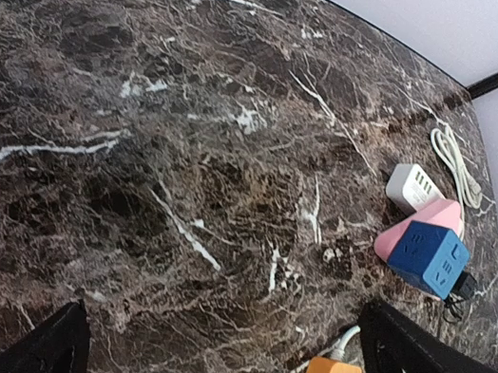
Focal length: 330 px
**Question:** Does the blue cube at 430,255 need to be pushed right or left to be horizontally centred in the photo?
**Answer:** left

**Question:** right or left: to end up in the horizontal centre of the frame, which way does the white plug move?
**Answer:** left

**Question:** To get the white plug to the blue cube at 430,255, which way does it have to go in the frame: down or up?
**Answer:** down

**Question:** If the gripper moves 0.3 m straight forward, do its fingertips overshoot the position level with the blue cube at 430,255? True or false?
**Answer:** true

